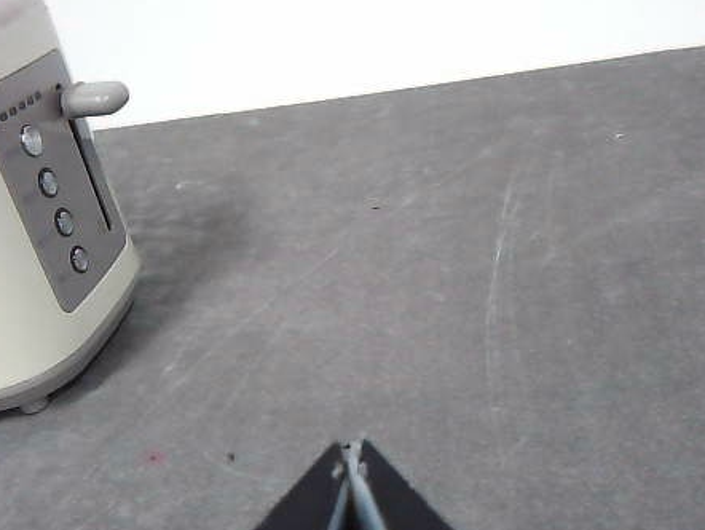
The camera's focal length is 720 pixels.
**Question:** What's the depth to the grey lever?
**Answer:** Approximately 35.2 cm.

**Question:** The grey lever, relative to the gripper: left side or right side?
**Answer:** Left.

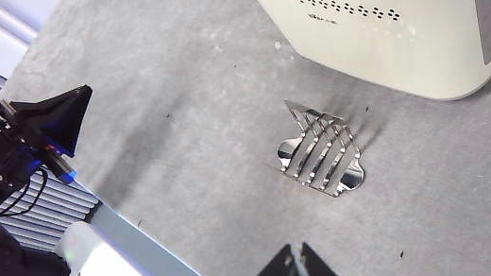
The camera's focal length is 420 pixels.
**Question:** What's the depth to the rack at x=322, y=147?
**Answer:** Approximately 47.7 cm.

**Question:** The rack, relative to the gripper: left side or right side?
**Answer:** Right.

